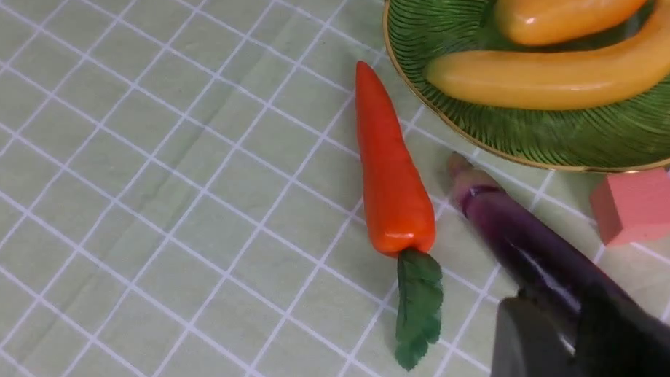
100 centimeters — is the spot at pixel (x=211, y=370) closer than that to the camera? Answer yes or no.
Yes.
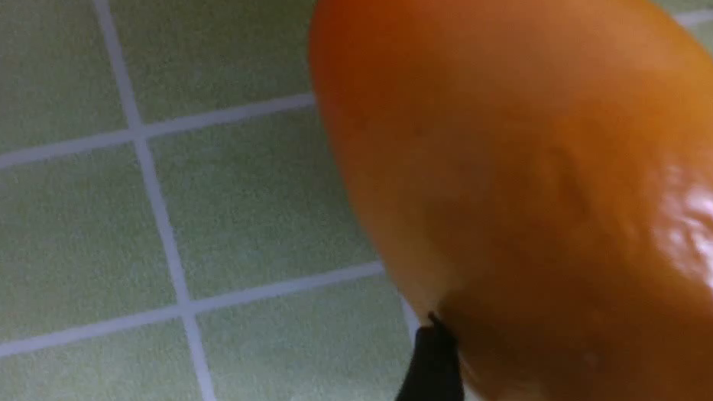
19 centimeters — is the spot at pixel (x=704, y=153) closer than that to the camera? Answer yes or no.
Yes.
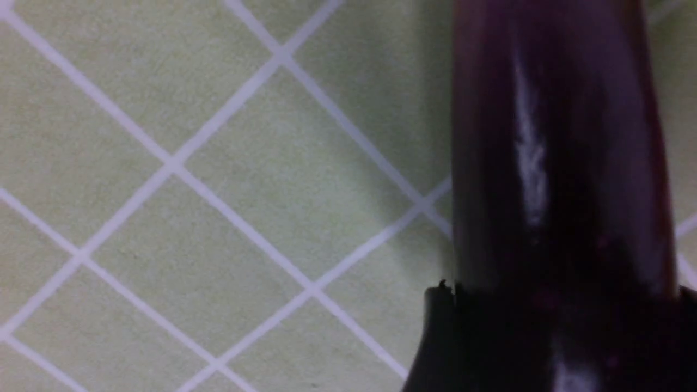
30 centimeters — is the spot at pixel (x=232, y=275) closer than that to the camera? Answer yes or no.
Yes.
